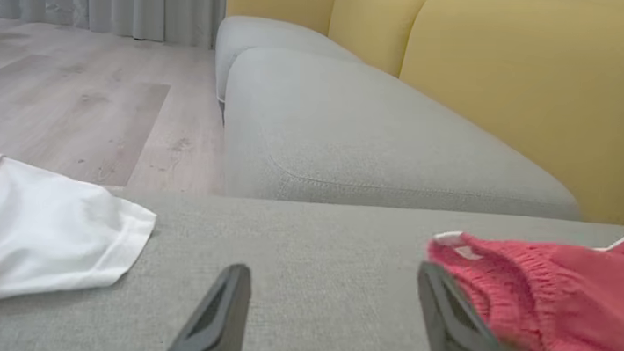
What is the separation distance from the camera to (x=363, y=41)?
2.09m

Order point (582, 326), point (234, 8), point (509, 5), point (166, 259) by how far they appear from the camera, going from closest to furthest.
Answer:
point (582, 326), point (166, 259), point (509, 5), point (234, 8)

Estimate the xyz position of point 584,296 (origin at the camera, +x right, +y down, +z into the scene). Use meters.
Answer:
(0.157, 0.069, 0.231)

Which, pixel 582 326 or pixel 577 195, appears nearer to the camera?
pixel 582 326

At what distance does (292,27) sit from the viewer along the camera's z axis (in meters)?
2.30

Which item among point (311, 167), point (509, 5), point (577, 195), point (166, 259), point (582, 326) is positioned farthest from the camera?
point (509, 5)

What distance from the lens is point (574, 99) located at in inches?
32.44

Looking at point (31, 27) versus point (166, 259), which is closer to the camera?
point (166, 259)

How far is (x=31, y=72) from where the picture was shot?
2.07m

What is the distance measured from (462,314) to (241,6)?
2854 mm

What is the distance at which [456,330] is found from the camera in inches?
3.13

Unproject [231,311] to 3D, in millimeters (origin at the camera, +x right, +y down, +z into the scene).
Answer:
(-16, 28, 86)

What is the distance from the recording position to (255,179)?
640 mm

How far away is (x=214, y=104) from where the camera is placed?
83.60 inches

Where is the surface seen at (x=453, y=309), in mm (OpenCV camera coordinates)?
(30, 28, 88)

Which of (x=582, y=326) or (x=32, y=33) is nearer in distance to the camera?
(x=582, y=326)

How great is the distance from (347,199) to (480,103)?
69.8 cm

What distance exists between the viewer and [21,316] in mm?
211

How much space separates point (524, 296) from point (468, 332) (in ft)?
0.67

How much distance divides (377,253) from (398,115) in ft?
1.87

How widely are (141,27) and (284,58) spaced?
2593 mm

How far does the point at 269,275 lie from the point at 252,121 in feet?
1.84

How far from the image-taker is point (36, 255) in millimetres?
229
